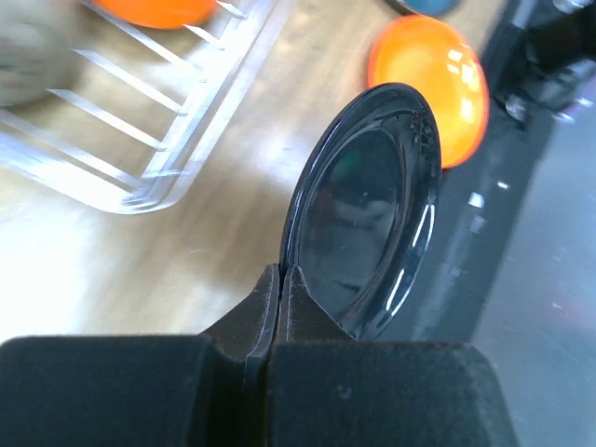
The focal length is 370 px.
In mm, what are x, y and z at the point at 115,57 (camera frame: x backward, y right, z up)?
(-260, -133, 123)

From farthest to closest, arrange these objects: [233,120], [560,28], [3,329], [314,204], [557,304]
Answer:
[557,304], [560,28], [233,120], [3,329], [314,204]

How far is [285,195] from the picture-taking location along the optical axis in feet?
1.037

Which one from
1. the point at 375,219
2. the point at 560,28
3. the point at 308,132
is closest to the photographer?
the point at 375,219

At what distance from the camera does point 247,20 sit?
0.991ft

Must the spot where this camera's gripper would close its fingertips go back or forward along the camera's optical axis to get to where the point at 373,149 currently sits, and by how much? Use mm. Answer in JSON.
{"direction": "forward", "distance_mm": 36}

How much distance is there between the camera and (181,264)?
279mm

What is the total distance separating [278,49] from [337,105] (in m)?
0.071

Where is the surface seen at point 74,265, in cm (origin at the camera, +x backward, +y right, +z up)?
(-24.8, -15.6, -2.6)

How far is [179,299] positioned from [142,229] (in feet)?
0.195

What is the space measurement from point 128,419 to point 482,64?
501 millimetres

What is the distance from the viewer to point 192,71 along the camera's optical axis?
0.283 metres

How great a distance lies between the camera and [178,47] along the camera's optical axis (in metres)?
0.278

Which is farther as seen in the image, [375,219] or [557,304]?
[557,304]

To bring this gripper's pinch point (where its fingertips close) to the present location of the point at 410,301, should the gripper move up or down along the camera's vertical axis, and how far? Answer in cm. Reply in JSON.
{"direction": "down", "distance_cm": 5.7}

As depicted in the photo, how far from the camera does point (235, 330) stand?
8.3 cm

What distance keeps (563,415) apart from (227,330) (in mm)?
591

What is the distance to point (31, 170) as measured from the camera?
23.8cm

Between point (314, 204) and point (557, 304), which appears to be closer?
point (314, 204)

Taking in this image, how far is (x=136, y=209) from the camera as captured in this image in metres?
0.266

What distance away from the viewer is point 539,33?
1.420ft

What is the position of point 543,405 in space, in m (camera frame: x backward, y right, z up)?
(-0.466, 0.314, -0.230)

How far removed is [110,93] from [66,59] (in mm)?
48

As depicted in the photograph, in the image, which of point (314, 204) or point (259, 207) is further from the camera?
point (259, 207)

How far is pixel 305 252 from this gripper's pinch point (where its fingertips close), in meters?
0.021

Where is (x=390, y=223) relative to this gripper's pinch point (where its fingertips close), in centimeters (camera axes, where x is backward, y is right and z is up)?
(-6.2, 5.8, 2.2)

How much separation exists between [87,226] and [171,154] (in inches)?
3.11
